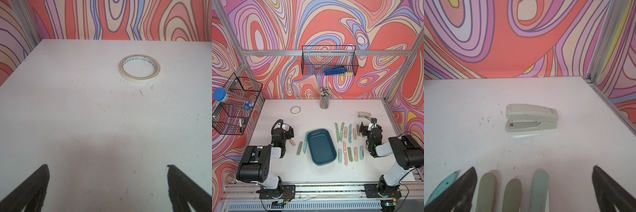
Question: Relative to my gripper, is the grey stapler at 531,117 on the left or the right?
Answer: That's left.

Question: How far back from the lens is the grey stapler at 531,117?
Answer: Approximately 9.4 inches.

